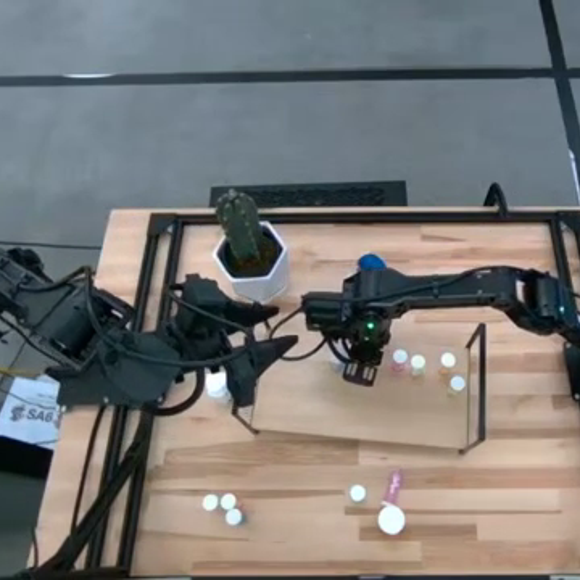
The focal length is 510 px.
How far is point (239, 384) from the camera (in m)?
0.533
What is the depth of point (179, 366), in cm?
56.5
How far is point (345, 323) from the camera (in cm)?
78.0
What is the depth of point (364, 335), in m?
0.855
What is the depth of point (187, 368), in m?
0.572
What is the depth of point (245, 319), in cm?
65.4
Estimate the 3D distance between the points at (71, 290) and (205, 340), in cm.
14.7
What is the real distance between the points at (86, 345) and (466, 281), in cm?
47.9
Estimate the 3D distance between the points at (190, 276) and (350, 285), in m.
0.288
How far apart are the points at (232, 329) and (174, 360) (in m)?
0.107
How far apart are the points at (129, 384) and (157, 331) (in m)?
0.109
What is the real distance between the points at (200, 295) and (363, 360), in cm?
40.1
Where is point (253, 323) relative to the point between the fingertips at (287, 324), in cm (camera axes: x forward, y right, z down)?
1.3, -4.5, -0.1
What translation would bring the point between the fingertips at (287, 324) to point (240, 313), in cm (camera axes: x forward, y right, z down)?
-0.3, -5.8, -1.4
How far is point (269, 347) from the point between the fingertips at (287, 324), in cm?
6.1
